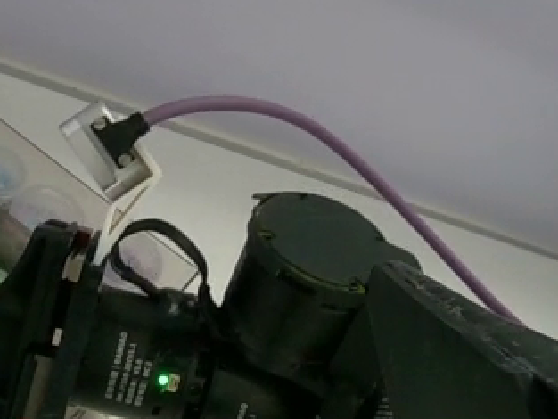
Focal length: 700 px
Estimate how far from the lens pixel (x=221, y=389) is.
[A] 5.6 inches [B] 24.1 inches [C] 11.6 inches [D] 2.7 inches
Answer: [C] 11.6 inches
How much distance separates the camera from pixel (x=20, y=378)?
[A] 10.9 inches [B] 17.7 inches
Answer: [A] 10.9 inches
Pixel (x=544, y=107) closer than pixel (x=195, y=298)?
[A] Yes [B] No
Answer: [B] No
the depth at pixel (x=56, y=377)?
[A] 10.8 inches [B] 21.7 inches
Answer: [A] 10.8 inches
What is the distance between the camera and pixel (x=227, y=410)?
[A] 17.8 inches [B] 11.8 inches [C] 26.9 inches
Answer: [B] 11.8 inches
Please tell me the depth of pixel (x=113, y=159) as seen from the camera.
[A] 3.5 inches [B] 11.6 inches [C] 1.9 inches [D] 6.4 inches
Answer: [B] 11.6 inches
